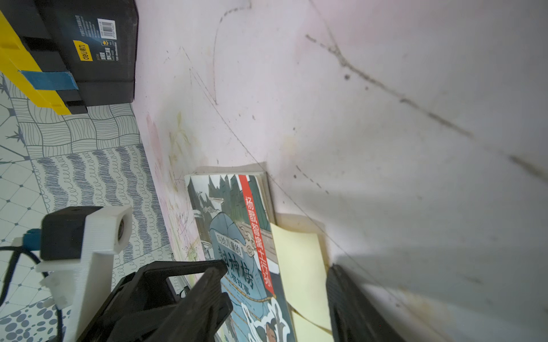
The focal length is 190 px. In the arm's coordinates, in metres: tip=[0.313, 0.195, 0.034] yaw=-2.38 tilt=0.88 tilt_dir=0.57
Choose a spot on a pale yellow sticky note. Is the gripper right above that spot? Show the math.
Pale yellow sticky note: pixel (303, 274)
Where the gripper would land: (304, 254)
Offset right in the image ≈ 0.000 m
Offset up in the image ≈ -0.015 m
Image right, in the arm's axes = (cos(yaw), sin(yaw)) = (cos(-2.38), sin(-2.38)) = (-0.724, -0.690)
Image up, in the arm's axes = (-sin(yaw), cos(yaw)) = (0.690, -0.724)
Move = offset right × image right + offset up × image up = 0.000 × (-0.724, -0.690) + (-0.015) × (0.690, -0.724) = (-0.010, 0.011) m
Target = tip + move = (0.313, 0.195) + (-0.010, 0.011) = (0.303, 0.206) m
Distance to move = √((-0.010)² + 0.011²) = 0.015 m
Lined up (within 0.02 m)? 0.015 < 0.02, so yes
